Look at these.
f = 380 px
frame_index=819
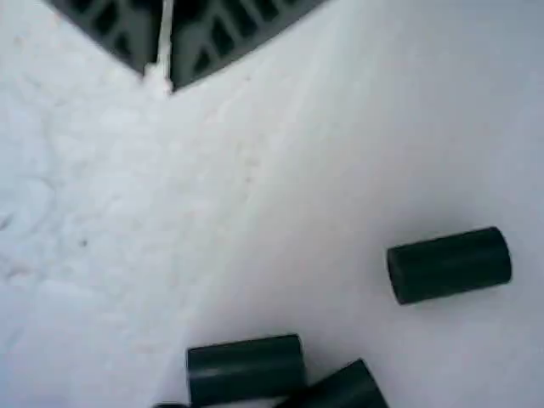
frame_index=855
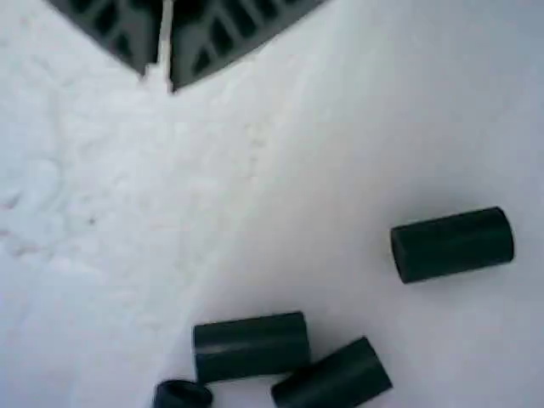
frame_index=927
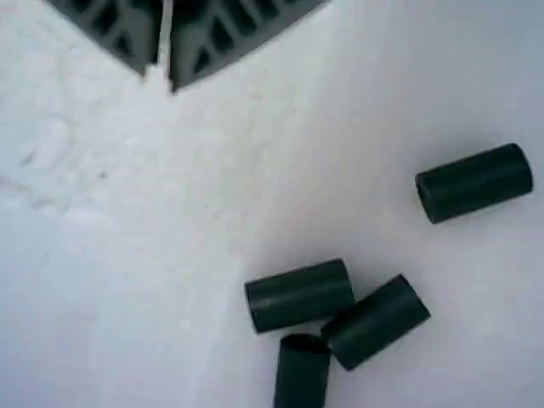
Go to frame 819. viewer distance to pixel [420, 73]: 29.3 centimeters.
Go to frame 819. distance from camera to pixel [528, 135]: 28.7 centimeters.
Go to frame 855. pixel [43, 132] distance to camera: 28.3 centimeters.
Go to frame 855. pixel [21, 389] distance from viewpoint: 24.7 centimeters.
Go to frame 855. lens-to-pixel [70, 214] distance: 27.2 centimeters.
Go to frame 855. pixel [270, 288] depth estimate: 26.8 centimeters.
